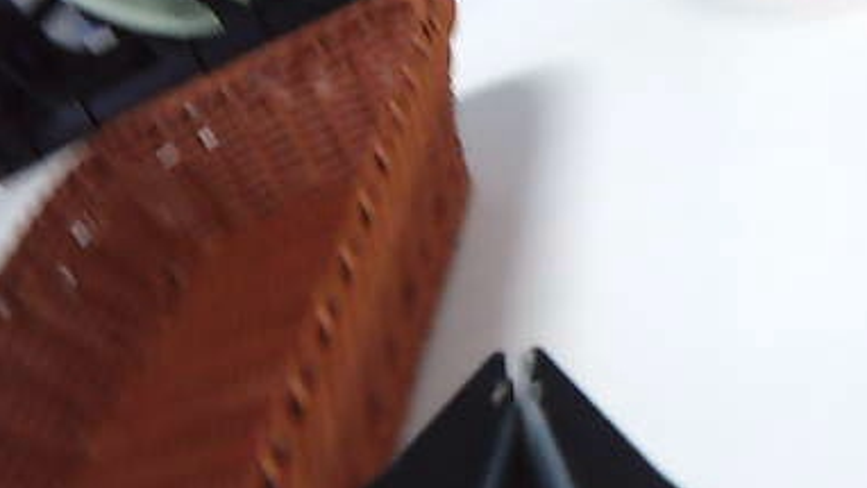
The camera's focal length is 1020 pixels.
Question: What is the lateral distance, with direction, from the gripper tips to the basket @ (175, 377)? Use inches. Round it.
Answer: left by 5 in

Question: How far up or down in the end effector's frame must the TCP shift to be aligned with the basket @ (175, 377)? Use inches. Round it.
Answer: down by 5 in

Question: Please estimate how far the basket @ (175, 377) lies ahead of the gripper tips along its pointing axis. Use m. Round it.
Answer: 0.22 m

